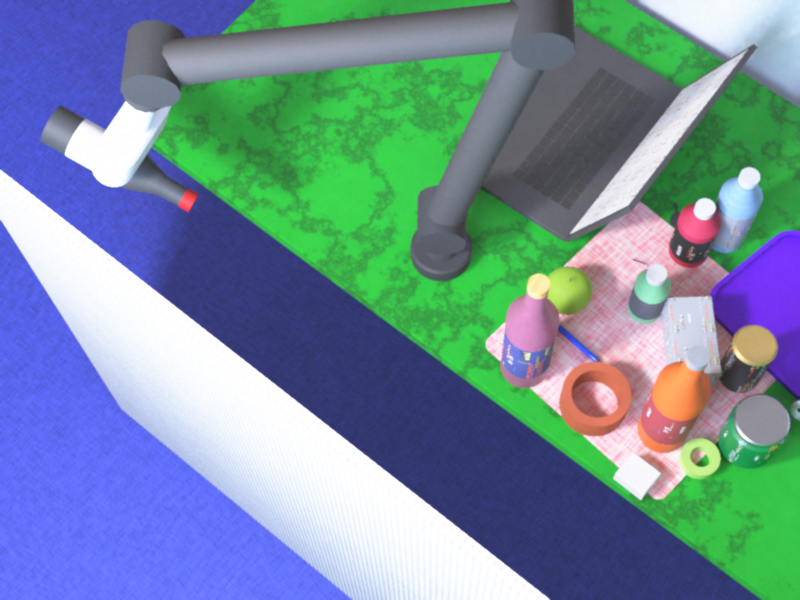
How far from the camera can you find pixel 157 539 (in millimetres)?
2845

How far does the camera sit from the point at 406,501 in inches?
67.80

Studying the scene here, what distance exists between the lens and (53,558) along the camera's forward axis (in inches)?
111.53

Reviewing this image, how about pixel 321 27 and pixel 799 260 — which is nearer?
pixel 321 27

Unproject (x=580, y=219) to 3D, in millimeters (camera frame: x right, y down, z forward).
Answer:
(294, -131, 2144)

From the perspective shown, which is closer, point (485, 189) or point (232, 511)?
point (485, 189)

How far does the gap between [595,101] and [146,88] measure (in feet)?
2.889

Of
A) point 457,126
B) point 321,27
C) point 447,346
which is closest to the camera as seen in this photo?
point 321,27

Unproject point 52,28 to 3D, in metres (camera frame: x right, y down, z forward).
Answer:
(-0.900, -0.703, 3.407)

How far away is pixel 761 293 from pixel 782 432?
0.288 meters

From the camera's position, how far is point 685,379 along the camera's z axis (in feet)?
5.835

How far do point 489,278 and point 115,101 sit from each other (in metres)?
1.540

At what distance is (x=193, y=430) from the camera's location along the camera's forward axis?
247.6cm

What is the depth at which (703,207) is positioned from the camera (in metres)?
2.001

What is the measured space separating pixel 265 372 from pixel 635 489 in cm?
124.8

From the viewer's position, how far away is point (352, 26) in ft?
5.224

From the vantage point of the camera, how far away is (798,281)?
210.3cm

